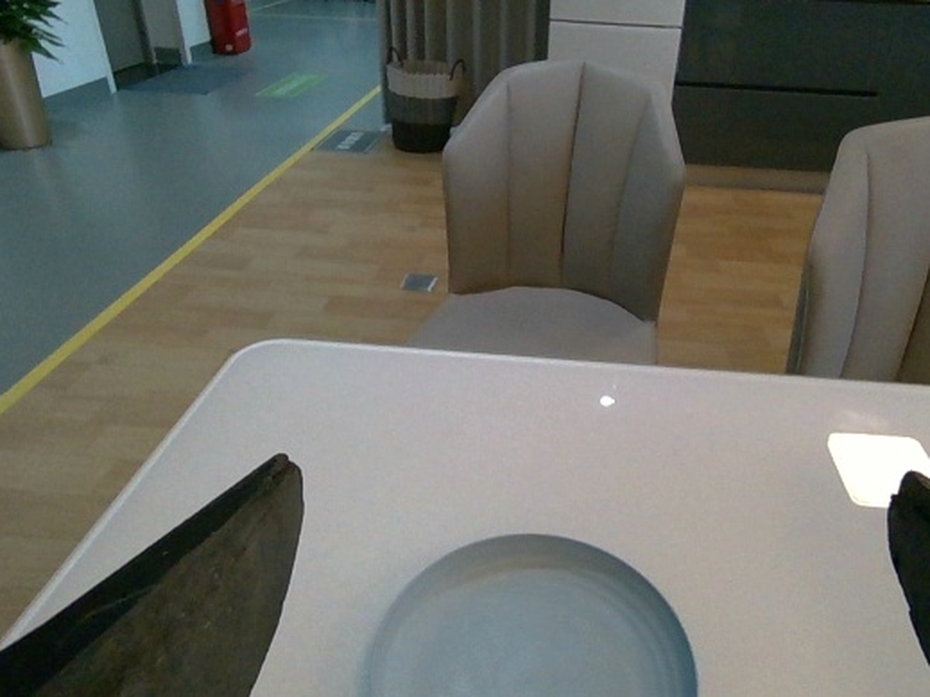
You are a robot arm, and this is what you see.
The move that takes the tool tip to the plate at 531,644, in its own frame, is 0.6 centimeters left, 35.3 centimeters down and 23.6 centimeters forward.
